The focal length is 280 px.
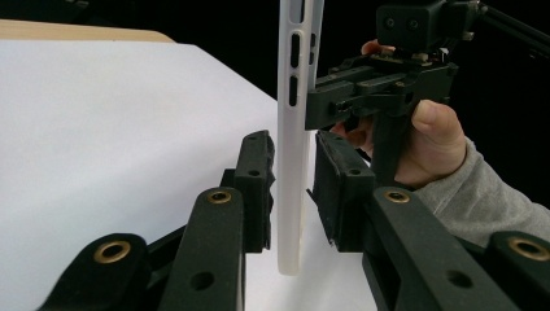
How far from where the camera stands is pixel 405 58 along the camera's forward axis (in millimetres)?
211

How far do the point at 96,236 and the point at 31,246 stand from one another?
0.035 meters

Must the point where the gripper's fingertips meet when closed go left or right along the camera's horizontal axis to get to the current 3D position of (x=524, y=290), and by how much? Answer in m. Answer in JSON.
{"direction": "right", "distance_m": 0.036}

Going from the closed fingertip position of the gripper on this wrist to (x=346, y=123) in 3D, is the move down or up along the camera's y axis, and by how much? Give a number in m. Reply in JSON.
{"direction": "up", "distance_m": 0.032}

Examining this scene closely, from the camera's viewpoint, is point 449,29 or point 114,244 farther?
point 449,29

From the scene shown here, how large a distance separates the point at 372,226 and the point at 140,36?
0.606 m

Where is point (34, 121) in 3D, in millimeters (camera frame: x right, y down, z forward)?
(-218, -31, 254)

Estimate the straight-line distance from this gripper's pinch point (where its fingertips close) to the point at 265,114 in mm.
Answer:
388

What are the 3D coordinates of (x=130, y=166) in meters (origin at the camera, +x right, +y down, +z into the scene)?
(-0.135, 0.011, 0.265)

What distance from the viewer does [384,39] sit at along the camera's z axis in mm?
217

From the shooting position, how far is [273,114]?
0.507 m

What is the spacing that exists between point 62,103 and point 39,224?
0.506ft

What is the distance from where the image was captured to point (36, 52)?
331mm

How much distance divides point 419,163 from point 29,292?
29.4 cm

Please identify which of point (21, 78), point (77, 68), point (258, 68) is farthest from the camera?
point (258, 68)

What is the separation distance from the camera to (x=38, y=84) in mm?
292

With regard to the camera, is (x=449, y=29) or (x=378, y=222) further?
(x=449, y=29)

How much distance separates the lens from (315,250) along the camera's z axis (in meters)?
0.292

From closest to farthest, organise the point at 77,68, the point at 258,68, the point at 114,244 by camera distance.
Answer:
the point at 114,244
the point at 77,68
the point at 258,68

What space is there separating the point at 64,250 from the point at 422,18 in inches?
11.20

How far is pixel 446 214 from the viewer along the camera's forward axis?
0.254 meters

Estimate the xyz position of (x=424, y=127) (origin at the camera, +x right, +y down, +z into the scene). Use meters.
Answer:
(0.107, -0.019, 0.196)

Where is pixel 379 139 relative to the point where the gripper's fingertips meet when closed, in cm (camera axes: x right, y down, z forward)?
(7.8, -2.0, 12.0)

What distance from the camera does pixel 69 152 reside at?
245mm

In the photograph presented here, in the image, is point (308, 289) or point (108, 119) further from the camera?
point (108, 119)

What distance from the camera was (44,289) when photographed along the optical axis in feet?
0.538

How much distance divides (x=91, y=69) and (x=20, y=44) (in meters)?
0.075
